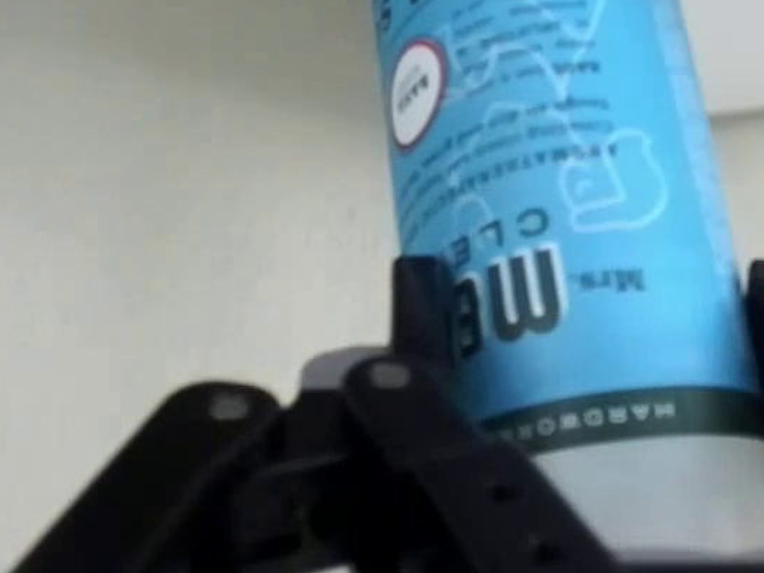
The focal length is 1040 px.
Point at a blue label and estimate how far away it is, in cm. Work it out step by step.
Pixel: (546, 119)
Opposite edges: (393, 178), (705, 118)
Apparent size = √((705 - 393)² + (178 - 118)²) = 318 px
Actual size ≈ 5.2 cm
Depth = focal length × actual size / apparent size = 1040 × 5.2 / 318 = 17.0 cm
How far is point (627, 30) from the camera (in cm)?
17.0
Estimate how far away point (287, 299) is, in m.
0.44
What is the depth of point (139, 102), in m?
0.47
